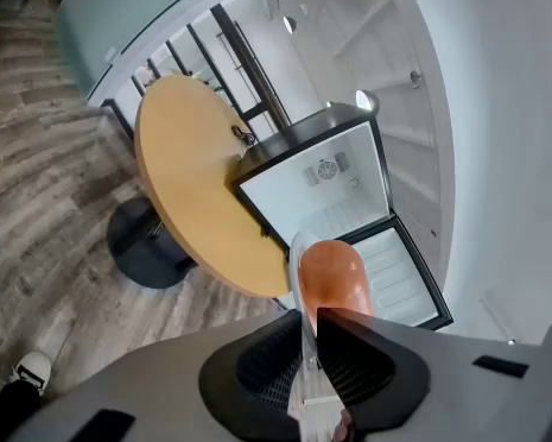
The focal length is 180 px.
distance camera the spot at x=332, y=175 732 millimetres
is the black fridge at x=321, y=174 nearer to camera compared to the spot at x=159, y=244
Return a boolean. Don't guess: give 'absent' if it isn't shown. true
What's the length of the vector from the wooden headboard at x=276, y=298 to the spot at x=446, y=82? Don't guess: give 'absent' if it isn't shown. absent
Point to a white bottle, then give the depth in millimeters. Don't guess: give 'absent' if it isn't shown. absent
